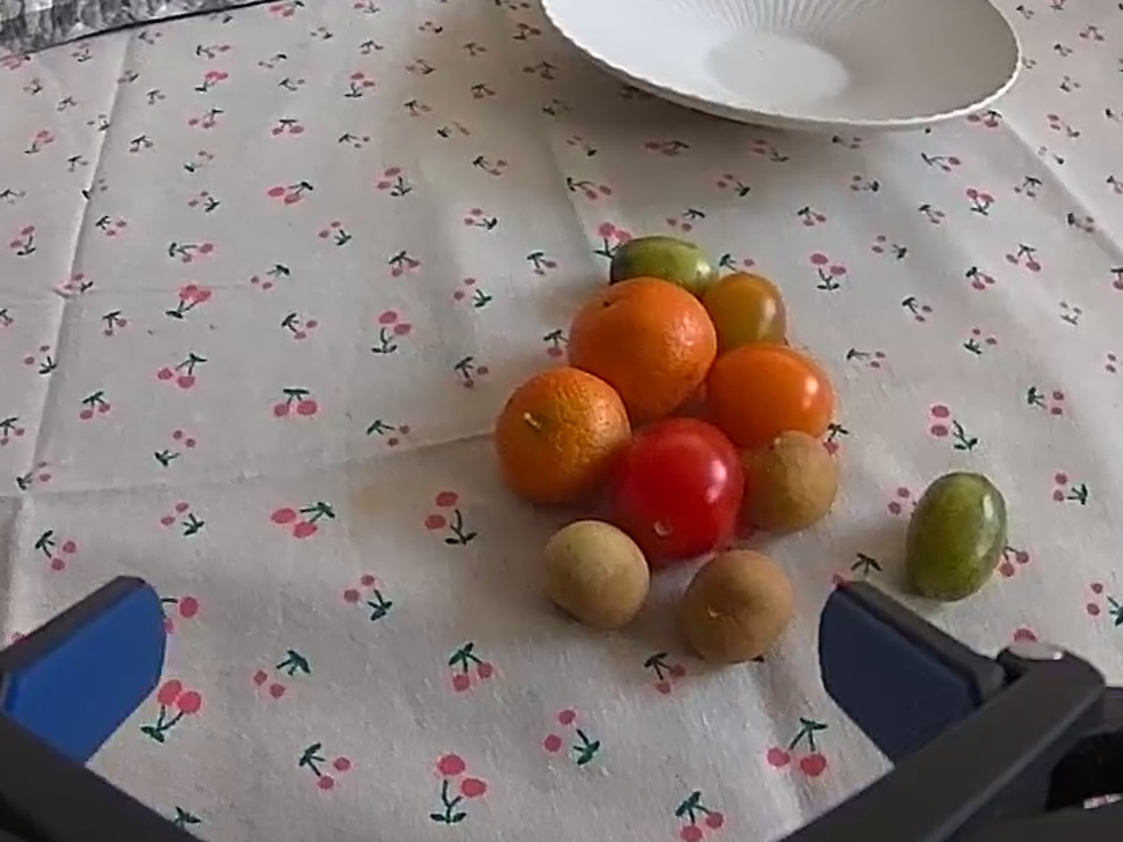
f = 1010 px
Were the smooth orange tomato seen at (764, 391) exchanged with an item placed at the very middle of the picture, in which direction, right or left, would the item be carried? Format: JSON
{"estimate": "right"}
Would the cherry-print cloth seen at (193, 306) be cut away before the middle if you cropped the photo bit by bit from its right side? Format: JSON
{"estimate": "no"}
